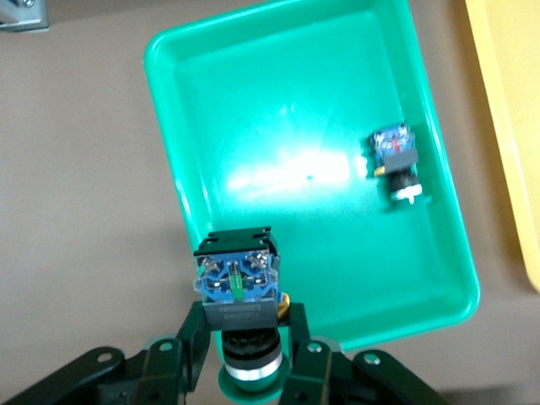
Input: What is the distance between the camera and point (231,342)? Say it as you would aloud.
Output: fifteen centimetres
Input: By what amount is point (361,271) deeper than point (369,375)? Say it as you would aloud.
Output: twenty-three centimetres
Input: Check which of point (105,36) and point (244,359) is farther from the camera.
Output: point (105,36)
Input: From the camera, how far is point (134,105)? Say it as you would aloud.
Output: thirty-three centimetres
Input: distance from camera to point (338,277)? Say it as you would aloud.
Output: thirty-three centimetres
